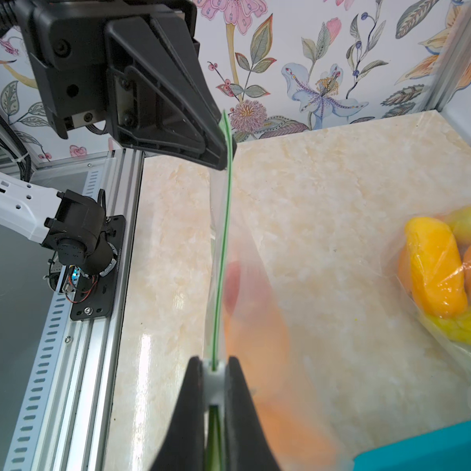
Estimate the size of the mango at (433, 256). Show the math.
Real span: about 11.3 cm
Opposite edges: (427, 217), (442, 316)
Span in the image = sqrt((442 - 427)^2 + (316 - 217)^2) = 100 px
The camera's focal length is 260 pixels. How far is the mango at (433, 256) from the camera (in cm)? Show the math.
Depth = focal length * real span / span in the image = 260 * 11.3 / 100 = 29.4 cm
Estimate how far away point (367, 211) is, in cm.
48.6
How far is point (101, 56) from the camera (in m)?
0.129
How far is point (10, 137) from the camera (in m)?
0.614
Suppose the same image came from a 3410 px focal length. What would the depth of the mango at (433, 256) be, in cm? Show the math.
Depth = focal length * real span / span in the image = 3410 * 11.3 / 100 = 385.3 cm
